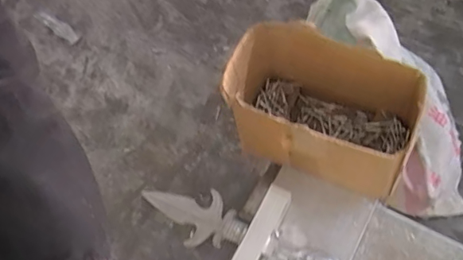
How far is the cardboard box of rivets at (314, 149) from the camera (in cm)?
68.4
